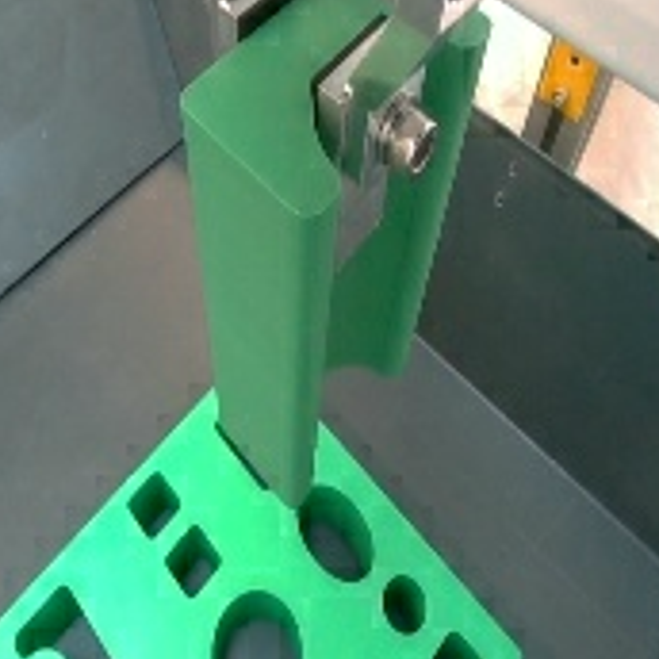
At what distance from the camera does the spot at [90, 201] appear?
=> Roughly 52.8 cm.
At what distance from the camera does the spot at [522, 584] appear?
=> Roughly 42.7 cm.
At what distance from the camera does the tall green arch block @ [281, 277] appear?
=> Roughly 11.8 cm.
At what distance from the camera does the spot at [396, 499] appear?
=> Roughly 44.4 cm.
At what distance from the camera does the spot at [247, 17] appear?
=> Roughly 12.1 cm.
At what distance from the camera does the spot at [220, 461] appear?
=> Roughly 39.1 cm.
